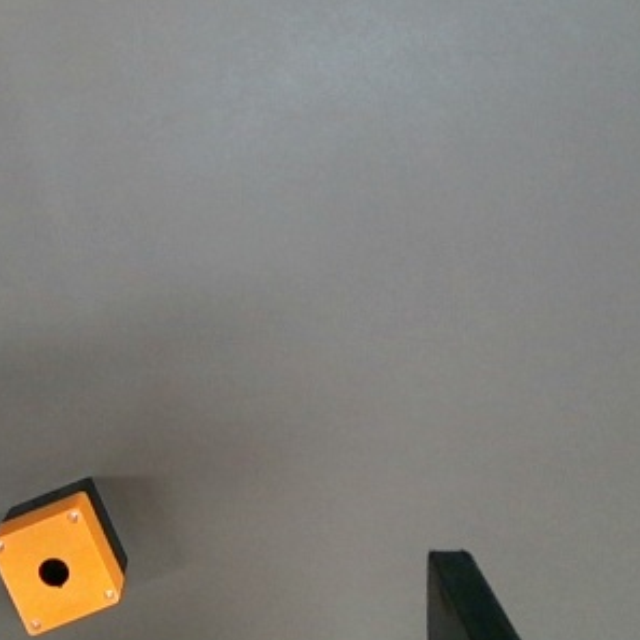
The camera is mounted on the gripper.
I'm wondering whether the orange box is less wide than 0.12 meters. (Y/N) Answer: Y
